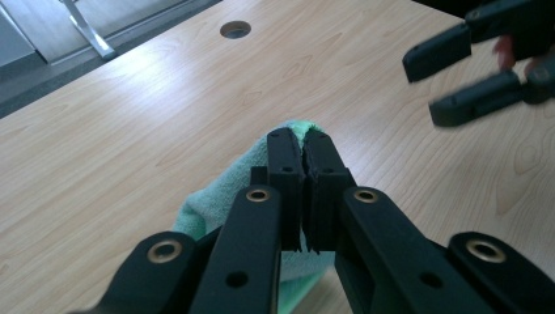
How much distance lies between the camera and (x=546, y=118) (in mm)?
325

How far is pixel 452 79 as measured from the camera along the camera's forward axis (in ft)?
1.204

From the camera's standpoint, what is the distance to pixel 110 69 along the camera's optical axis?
0.405 meters

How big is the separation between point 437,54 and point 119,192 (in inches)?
12.09

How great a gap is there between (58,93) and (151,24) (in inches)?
58.42

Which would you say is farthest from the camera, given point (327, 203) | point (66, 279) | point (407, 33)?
point (407, 33)

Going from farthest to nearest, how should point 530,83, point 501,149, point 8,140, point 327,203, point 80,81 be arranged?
point 80,81
point 8,140
point 501,149
point 530,83
point 327,203

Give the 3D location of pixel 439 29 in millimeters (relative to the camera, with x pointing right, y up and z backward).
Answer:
(244, 193, -426)

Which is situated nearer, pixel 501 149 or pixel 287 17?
pixel 501 149

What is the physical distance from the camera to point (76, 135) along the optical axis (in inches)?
13.38

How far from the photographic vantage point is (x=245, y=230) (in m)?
0.064

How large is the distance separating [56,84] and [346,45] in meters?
1.451

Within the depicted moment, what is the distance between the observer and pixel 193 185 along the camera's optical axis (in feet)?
0.966

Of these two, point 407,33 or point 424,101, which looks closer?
point 424,101

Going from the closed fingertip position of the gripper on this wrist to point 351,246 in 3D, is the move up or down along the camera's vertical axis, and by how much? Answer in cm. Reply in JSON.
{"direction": "down", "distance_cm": 2.3}

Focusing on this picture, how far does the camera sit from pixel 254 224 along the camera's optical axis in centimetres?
6.6

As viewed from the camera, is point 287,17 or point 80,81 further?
point 287,17

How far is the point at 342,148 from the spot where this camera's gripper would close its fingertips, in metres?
0.210

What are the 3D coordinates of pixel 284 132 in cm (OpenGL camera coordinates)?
(0.3, 1.0, -11.8)

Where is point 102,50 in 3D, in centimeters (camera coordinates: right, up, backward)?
(-87.9, 53.8, -141.7)

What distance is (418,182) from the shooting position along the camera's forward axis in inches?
11.26

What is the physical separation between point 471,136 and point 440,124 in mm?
193

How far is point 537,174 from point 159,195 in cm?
38.5

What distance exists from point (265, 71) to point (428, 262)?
36.5 centimetres

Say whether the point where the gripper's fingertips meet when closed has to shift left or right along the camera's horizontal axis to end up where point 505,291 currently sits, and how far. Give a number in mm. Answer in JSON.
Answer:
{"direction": "right", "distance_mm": 31}

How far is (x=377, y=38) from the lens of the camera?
41.9 centimetres

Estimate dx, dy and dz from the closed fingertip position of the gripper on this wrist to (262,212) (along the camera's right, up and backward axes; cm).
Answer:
(-1.4, -1.2, 4.1)
